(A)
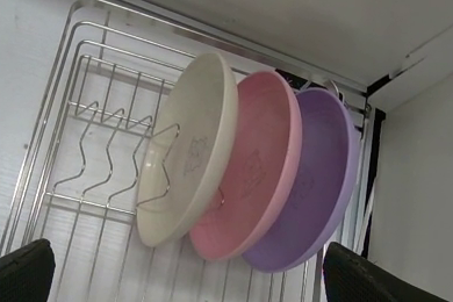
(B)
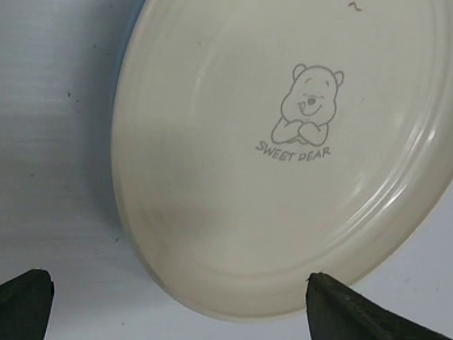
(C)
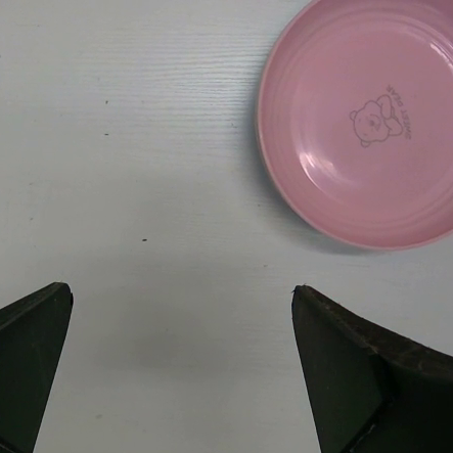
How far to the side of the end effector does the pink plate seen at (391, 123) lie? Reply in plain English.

163 millimetres to the right, more or less.

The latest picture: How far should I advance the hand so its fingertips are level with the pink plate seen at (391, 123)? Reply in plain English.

The pink plate seen at (391, 123): 201 millimetres.

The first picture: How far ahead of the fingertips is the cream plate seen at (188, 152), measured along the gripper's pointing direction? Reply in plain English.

It's 254 millimetres.

